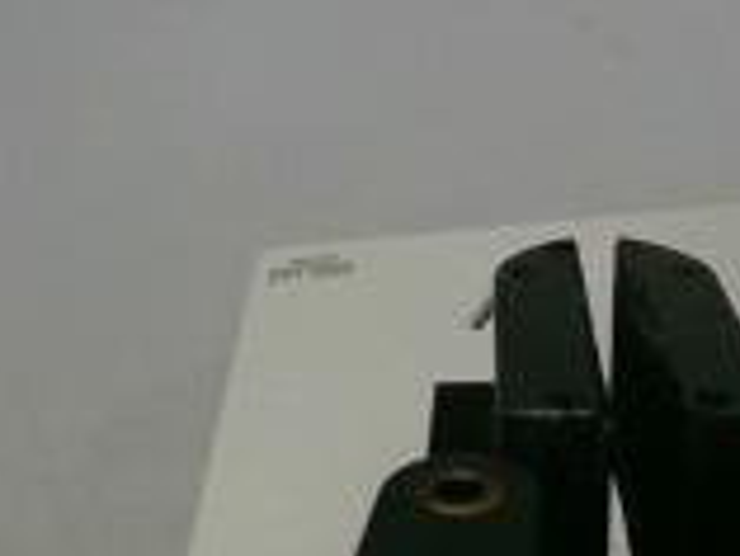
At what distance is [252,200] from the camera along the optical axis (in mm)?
234

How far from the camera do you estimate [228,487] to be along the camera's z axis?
0.152 m

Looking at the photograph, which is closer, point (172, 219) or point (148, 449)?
point (148, 449)

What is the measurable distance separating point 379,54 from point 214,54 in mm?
46

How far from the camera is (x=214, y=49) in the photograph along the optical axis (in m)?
0.282

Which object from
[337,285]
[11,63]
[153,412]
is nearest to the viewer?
[337,285]

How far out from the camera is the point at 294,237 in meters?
0.222

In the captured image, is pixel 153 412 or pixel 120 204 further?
pixel 120 204

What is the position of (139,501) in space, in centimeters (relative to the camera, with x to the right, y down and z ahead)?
(-3.9, 3.8, 18.4)

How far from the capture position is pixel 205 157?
24.8cm

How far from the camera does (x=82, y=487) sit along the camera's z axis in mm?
189

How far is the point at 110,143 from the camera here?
10.25 inches

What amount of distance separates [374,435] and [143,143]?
131 millimetres

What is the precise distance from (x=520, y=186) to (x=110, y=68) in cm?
12.8

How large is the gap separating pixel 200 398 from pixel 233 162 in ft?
0.226

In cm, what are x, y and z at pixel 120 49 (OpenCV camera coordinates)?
(-6.8, -6.3, 29.2)

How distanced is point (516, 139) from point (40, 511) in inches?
4.81

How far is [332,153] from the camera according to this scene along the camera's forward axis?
24.0 centimetres

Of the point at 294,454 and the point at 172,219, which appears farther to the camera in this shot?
the point at 172,219

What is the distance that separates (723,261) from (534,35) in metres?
0.114

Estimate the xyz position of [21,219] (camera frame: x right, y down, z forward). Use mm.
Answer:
(-79, -14, 247)

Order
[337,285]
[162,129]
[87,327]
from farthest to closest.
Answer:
[162,129] → [87,327] → [337,285]

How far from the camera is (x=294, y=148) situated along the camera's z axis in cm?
24.4
